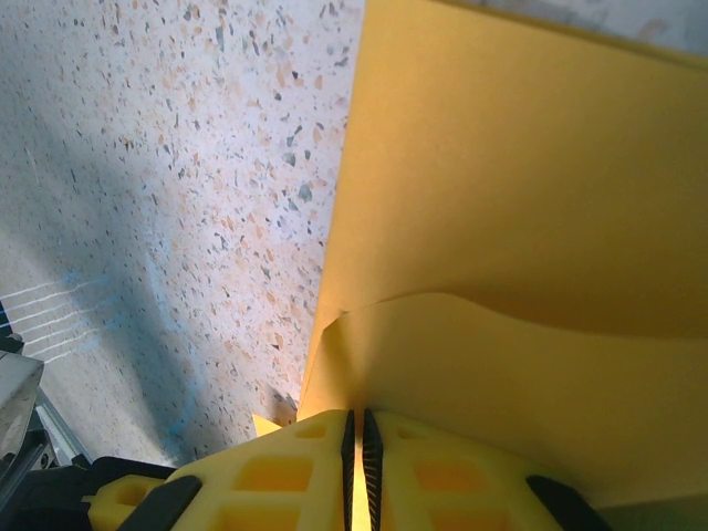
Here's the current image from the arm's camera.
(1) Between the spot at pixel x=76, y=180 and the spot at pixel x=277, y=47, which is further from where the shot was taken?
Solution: spot at pixel x=76, y=180
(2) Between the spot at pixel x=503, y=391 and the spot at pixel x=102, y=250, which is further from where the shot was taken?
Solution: spot at pixel x=102, y=250
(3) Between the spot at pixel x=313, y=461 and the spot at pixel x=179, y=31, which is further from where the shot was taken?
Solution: spot at pixel x=179, y=31
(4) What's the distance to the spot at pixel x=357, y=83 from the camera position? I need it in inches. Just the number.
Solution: 2.6
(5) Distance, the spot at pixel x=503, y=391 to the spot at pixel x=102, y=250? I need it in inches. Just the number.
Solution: 6.9
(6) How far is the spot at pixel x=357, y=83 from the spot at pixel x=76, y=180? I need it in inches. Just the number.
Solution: 6.1
